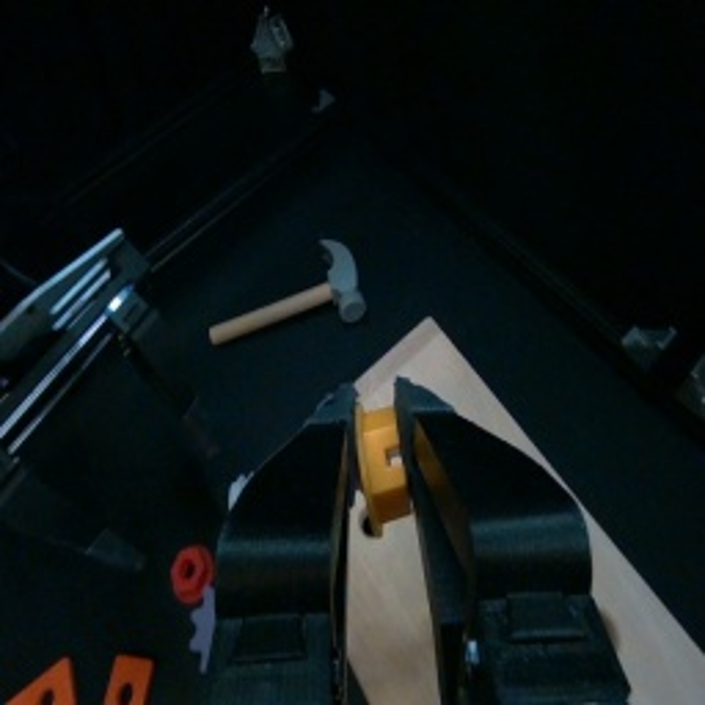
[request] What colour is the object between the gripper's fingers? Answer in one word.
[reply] Yellow
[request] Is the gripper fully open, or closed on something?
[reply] Closed on something
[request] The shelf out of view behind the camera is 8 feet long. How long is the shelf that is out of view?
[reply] 8 feet
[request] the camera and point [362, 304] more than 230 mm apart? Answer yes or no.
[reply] Yes
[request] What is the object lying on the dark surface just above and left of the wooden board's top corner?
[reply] It is a hammer with a light wooden-looking handle and a grey head.
